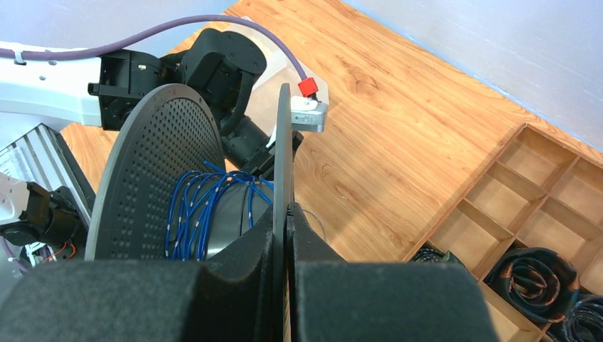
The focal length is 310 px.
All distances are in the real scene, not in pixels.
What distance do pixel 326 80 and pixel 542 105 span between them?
1.284 ft

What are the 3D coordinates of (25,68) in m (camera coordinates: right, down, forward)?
(-0.241, -0.089, 0.267)

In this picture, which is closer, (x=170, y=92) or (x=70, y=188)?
(x=170, y=92)

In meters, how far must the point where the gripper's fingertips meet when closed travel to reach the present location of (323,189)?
0.404

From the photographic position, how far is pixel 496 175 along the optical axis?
1.624 feet

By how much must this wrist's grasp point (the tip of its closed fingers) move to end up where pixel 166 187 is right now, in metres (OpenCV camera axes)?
(-0.060, -0.011, 0.004)

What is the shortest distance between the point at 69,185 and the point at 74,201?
4.6 cm

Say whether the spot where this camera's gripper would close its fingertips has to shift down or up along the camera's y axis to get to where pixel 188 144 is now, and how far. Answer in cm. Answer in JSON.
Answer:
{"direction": "up", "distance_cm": 3.3}

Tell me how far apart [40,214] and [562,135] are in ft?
2.890

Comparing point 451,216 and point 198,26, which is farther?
point 198,26

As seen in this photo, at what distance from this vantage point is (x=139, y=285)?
3.2 centimetres

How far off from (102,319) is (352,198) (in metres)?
0.518

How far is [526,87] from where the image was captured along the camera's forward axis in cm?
52.5

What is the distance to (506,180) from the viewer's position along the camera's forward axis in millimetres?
486

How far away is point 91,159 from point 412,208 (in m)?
0.664

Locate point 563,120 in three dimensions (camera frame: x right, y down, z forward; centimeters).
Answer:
(44.8, -8.3, 51.2)

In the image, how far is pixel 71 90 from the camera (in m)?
0.276

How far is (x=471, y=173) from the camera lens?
0.518 meters

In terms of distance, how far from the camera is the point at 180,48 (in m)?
0.766

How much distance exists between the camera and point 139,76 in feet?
1.012

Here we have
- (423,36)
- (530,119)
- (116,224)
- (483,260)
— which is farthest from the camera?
(423,36)

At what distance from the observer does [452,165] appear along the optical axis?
0.530 metres

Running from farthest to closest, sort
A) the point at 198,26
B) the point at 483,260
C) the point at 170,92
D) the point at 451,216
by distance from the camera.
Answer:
the point at 198,26
the point at 451,216
the point at 483,260
the point at 170,92

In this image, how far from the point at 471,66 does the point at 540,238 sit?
0.329 meters

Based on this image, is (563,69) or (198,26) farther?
(198,26)

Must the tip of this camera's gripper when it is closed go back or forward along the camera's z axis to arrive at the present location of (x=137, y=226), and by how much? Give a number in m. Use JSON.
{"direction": "back", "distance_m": 0.020}

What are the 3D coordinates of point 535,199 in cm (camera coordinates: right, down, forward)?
(36.5, 4.6, 46.7)
